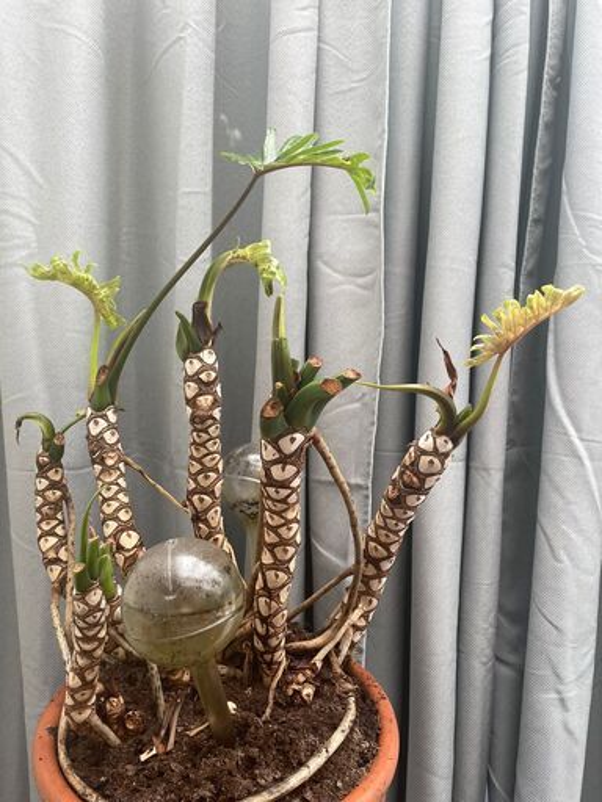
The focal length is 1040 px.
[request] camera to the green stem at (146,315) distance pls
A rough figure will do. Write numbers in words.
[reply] eighty-five centimetres
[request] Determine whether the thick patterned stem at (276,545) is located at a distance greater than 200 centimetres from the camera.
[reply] no
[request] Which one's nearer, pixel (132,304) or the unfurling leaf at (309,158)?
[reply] the unfurling leaf at (309,158)
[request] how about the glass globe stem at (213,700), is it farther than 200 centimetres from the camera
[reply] no
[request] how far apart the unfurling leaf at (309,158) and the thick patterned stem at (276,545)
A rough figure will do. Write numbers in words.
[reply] thirty centimetres
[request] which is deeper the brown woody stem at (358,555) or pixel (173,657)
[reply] the brown woody stem at (358,555)
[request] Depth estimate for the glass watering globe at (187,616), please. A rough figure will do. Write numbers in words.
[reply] seventy-one centimetres
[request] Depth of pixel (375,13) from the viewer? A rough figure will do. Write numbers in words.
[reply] one hundred one centimetres
